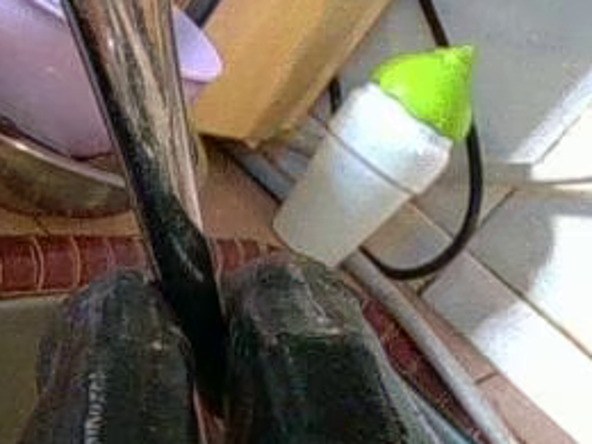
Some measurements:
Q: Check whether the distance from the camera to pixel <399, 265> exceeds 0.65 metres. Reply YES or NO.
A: NO
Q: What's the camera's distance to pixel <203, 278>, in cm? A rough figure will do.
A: 9 centimetres
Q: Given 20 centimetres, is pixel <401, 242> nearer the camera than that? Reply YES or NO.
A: NO
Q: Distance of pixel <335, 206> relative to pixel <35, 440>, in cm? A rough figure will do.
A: 35 centimetres
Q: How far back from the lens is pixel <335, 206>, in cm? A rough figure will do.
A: 41 centimetres
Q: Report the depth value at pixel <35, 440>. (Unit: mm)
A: 67 millimetres
